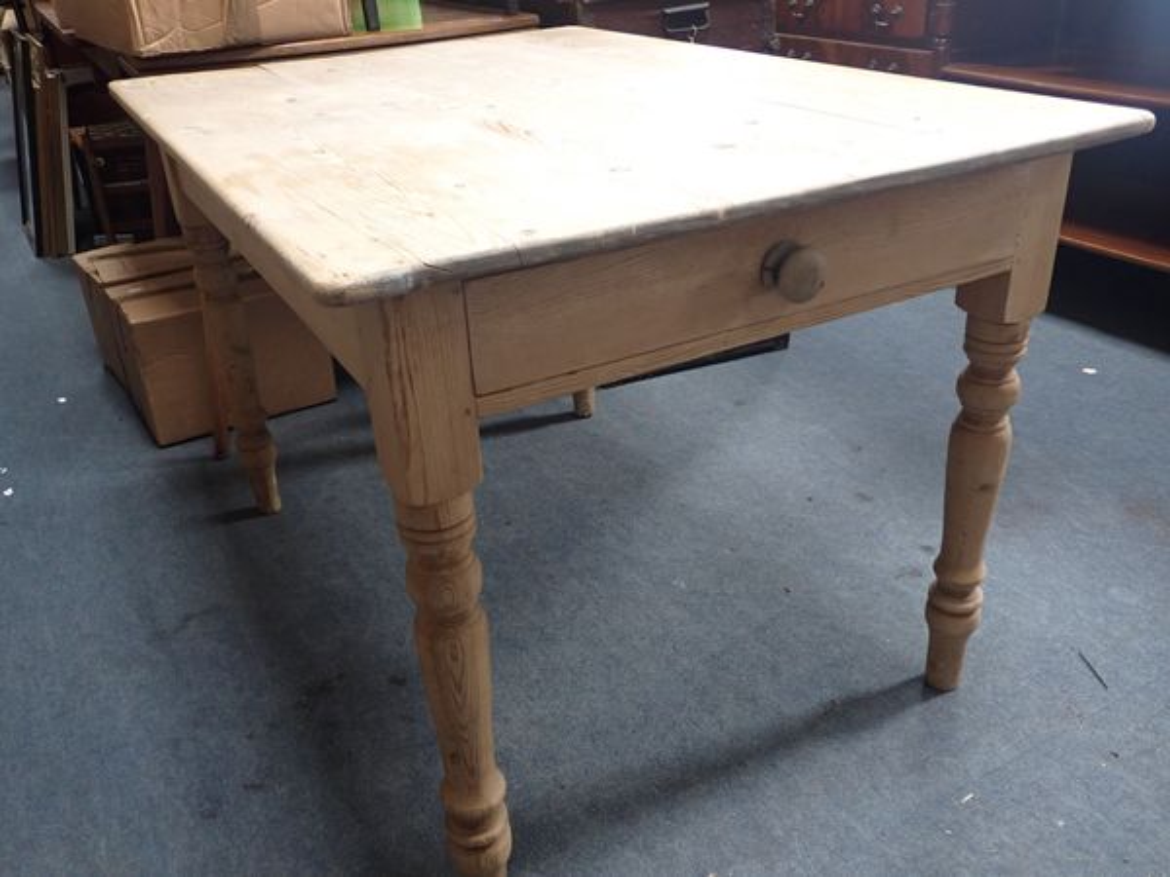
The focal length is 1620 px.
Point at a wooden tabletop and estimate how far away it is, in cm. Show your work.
Position in the image: (564, 145)
Edges: (182, 160), (1149, 121)
Size in pixels = √((1149 − 182)² + (160 − 121)²) = 968 px
Actual size ≈ 101.7 cm
Distance from the camera = focal length × actual size ÷ size in pixels = 1620 × 101.7 ÷ 968 = 170.2 cm
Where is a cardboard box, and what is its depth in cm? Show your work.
Position in the image: (174, 338)
Edges: (82, 291), (332, 398)
Size in pixels = √((332 − 82)² + (398 − 291)²) = 272 px
Actual size ≈ 47.2 cm
Distance from the camera = focal length × actual size ÷ size in pixels = 1620 × 47.2 ÷ 272 = 281.1 cm
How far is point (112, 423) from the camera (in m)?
2.92
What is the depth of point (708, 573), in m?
2.32
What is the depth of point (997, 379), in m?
1.83
